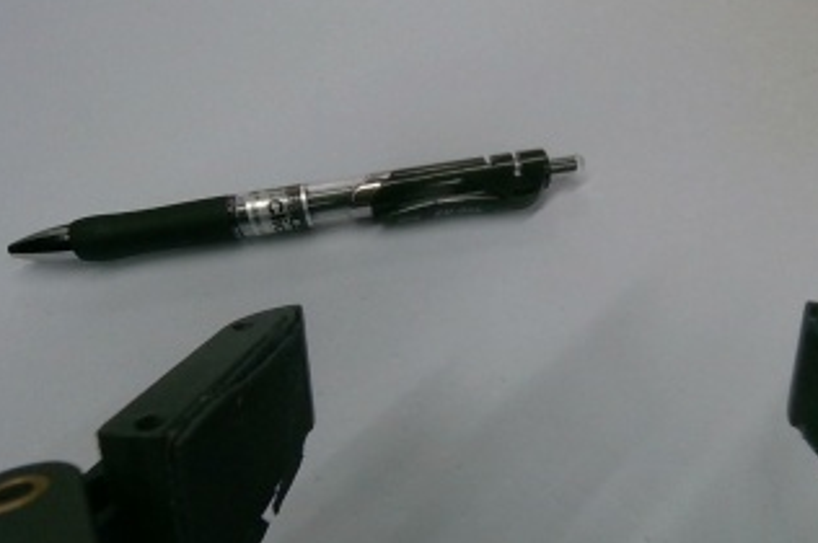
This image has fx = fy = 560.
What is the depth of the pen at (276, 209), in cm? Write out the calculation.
Physical span ≈ 14.1 cm
Endpoints: (10, 243), (552, 175)
Apparent span = √((552 - 10)² + (243 - 175)²) = 546 px
Distance = focal length × physical span / apparent span = 560 × 14.1 / 546 = 14.5 cm
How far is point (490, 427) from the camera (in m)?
0.132
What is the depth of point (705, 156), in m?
0.175
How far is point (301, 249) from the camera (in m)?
0.153
